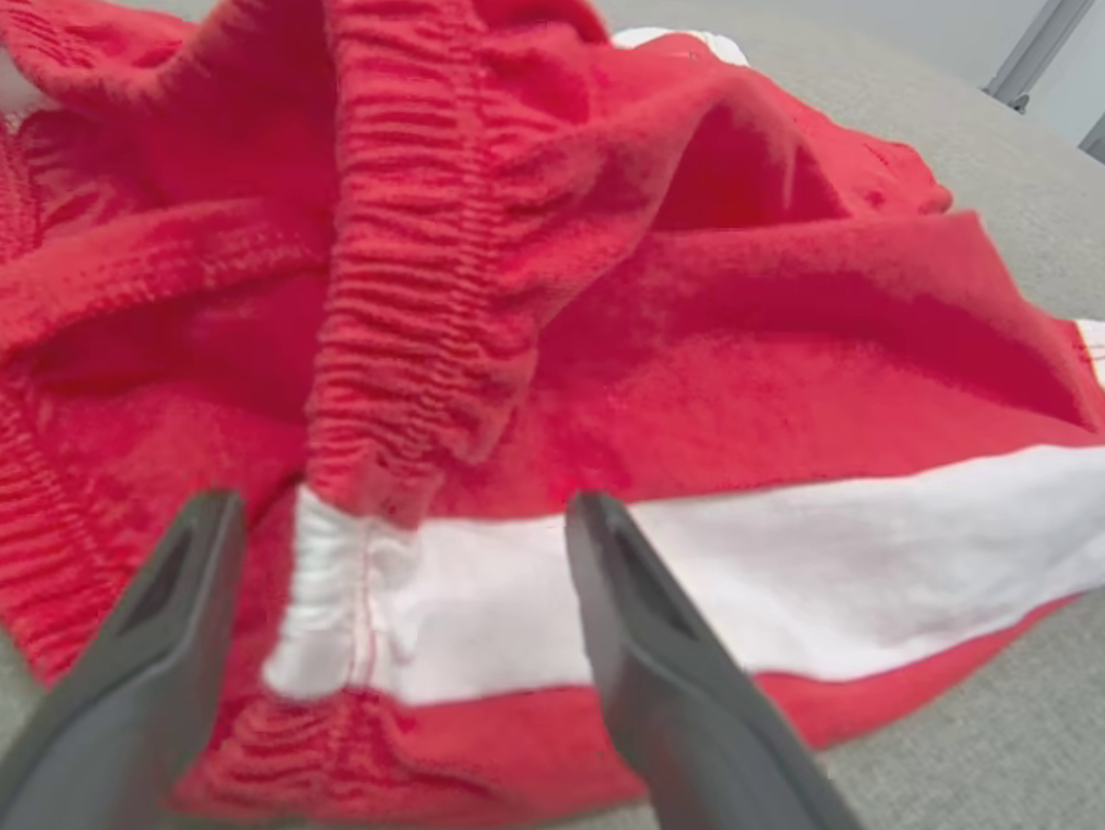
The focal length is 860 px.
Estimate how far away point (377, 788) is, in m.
0.109
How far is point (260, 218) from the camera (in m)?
0.126
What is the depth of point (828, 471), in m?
0.145
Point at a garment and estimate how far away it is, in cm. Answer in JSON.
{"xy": [407, 262], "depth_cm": 9.8}
